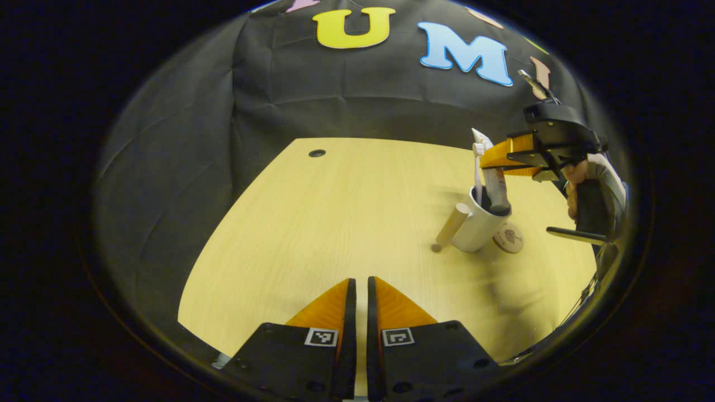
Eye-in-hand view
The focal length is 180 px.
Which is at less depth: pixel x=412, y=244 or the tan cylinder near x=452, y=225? tan cylinder near x=452, y=225
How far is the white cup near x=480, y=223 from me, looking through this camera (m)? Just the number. 0.22
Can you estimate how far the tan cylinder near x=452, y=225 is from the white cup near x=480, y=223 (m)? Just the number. 0.05
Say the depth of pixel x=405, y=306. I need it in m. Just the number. 0.10
